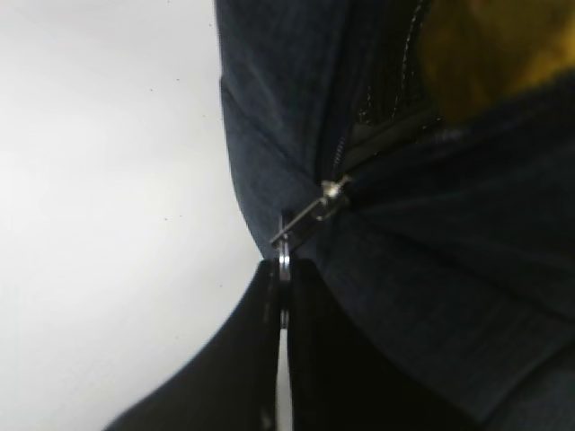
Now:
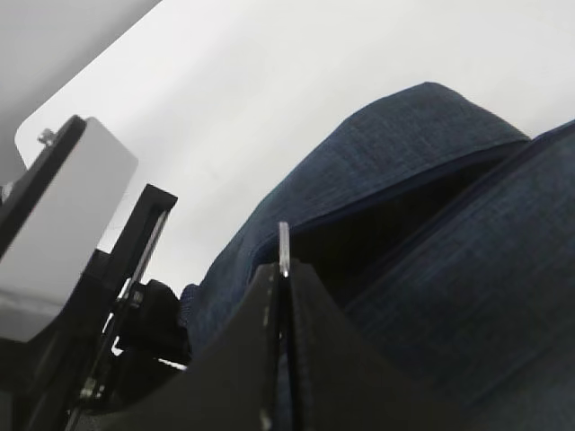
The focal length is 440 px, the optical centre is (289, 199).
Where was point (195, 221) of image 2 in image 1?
[113, 14]
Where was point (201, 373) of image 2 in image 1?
on the gripper
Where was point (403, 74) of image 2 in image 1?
out of view
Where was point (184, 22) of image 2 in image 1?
out of view
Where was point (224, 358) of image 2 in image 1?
on the gripper
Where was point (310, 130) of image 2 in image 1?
out of view
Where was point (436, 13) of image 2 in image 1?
out of view
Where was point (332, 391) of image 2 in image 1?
on the gripper
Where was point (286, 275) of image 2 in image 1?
on the gripper
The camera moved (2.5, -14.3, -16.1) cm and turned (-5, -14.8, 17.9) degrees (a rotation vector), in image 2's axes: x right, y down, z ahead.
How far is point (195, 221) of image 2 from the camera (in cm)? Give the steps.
Match in image 1: (113, 14)
Lens distortion: small
With the camera's turn undone = (113, 14) rotated by (5, 14.8, -17.9) degrees = (179, 29)
Shift in y = 29 - 221 = -192 px
Pixels from centre = 29 - 199 = -170 px
Depth = (focal length * move down - pixels from centre * move ahead) / shift = (440 * (-14.3) - (-170) * (-16.1)) / (-192) = (-6292 - 2737) / (-192) = -9029 / (-192) = 47.0 cm
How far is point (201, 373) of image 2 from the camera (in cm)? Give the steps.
Match in image 1: it moves with the camera, so can't triangulate
Estimated depth ~ 7.0 cm
